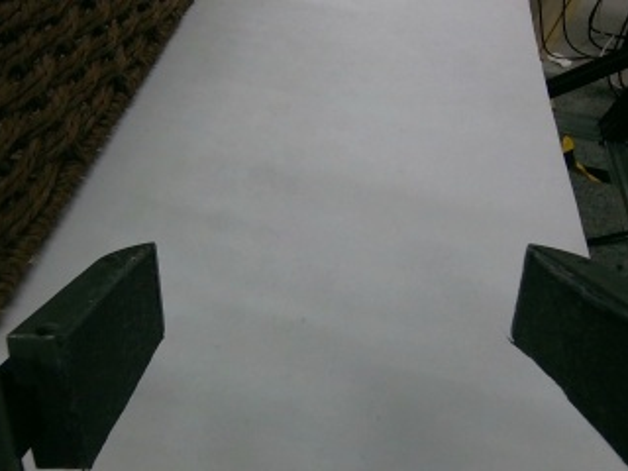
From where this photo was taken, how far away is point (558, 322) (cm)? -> The depth is 8.2 centimetres.
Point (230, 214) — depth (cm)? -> The depth is 16.9 centimetres.
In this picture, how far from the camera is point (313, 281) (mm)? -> 156 millimetres or so.
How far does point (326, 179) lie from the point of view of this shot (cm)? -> Its depth is about 18.4 centimetres.
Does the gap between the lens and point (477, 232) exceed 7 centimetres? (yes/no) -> Yes.
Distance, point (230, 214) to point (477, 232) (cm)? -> Looks like 10.0 centimetres.
